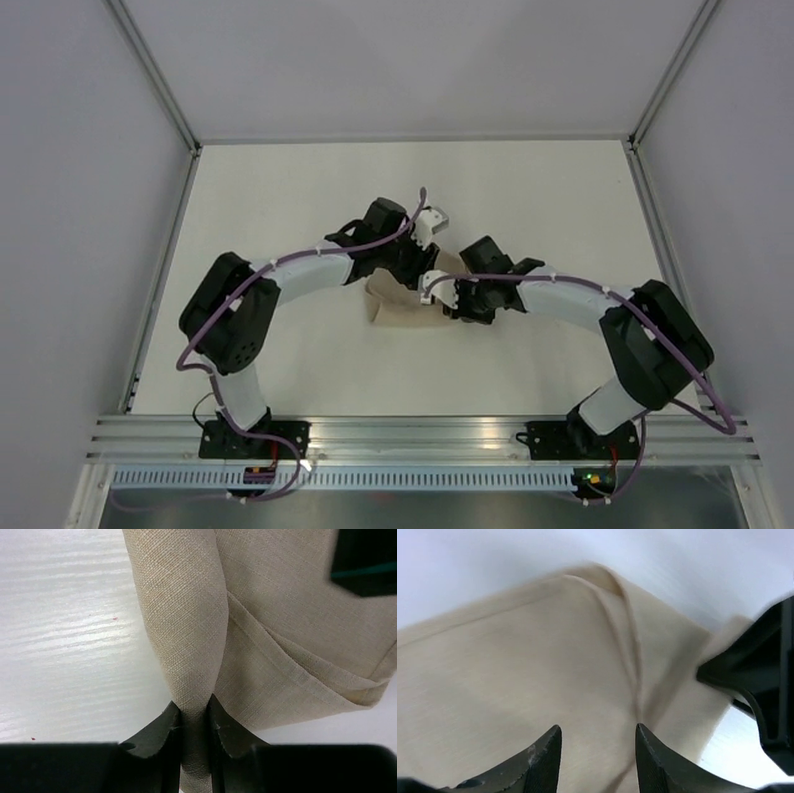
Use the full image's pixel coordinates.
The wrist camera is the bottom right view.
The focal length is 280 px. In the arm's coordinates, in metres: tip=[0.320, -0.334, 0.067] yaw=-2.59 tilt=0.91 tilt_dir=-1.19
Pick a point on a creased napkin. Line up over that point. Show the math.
Creased napkin: pixel (501, 678)
Spot straight below the gripper: (579, 720)
Gap right in the image ~ -0.055 m
Gap up in the image ~ 0.030 m
Image right, in the arm's axes = (cos(yaw), sin(yaw)) = (cos(-2.59), sin(-2.59)) = (-0.852, -0.524)
Image up, in the arm's axes = (-sin(yaw), cos(yaw)) = (0.524, -0.852)
Move = gap right * image right + gap up * image up = -0.055 * (-0.852, -0.524) + 0.030 * (0.524, -0.852) = (0.063, 0.003) m
Target = tip + move = (0.320, -0.334) + (0.063, 0.003) = (0.383, -0.331) m
Distance to move = sqrt(0.063**2 + 0.003**2) = 0.063 m
Already lined up (within 0.02 m)? 0.063 >= 0.02, so no
